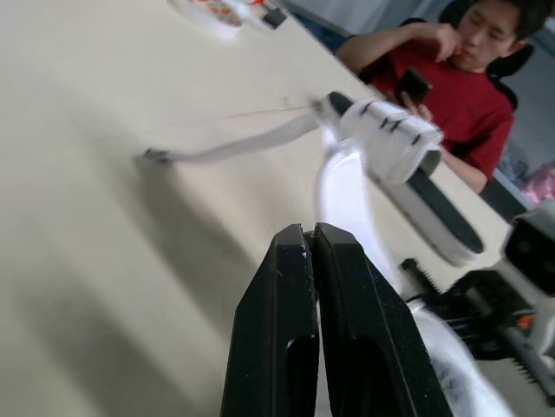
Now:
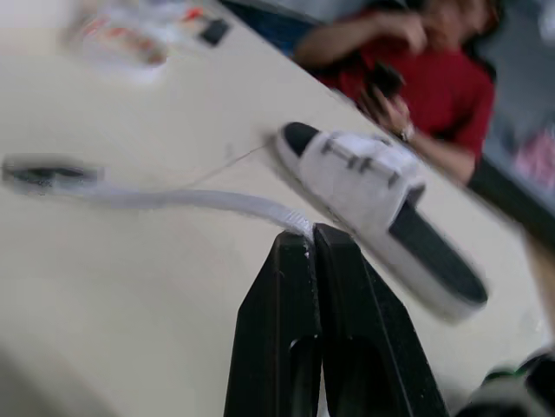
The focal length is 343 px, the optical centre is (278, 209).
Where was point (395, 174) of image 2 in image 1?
[419, 135]
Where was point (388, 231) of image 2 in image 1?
[407, 182]
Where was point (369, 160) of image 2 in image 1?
[399, 122]
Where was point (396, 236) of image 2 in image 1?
[413, 187]
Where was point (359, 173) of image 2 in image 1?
[389, 132]
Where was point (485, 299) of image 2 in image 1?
[481, 250]
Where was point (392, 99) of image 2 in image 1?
[418, 106]
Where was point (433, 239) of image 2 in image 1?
[443, 200]
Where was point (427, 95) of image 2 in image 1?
[449, 112]
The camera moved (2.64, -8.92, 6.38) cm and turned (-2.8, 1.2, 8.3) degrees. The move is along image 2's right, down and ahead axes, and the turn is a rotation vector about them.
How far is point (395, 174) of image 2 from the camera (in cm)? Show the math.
In image 1: (419, 135)
Lens distortion: small
Corrected for the turn = (419, 135) rotated by (2.8, -1.2, -8.3) degrees = (399, 99)
Parallax in y = 99 - 174 = -75 px
Pixels from centre = 99 - 209 = -110 px
Depth = (focal length * move down - pixels from centre * move ahead) / parallax = (343 * (-8.92) - (-110) * 6.38) / (-75) = (-3059.56 - (-701.8)) / (-75) = -2357.76 / (-75) = 31.4 cm
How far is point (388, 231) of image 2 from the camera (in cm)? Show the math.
In image 1: (407, 182)
Lens distortion: small
Corrected for the turn = (407, 182) rotated by (2.8, -1.2, -8.3) degrees = (393, 148)
Parallax in y = 148 - 231 = -83 px
Pixels from centre = 148 - 209 = -61 px
Depth = (focal length * move down - pixels from centre * move ahead) / parallax = (343 * (-8.92) - (-61) * 6.38) / (-83) = (-3059.56 - (-389.18)) / (-83) = -2670.38 / (-83) = 32.2 cm
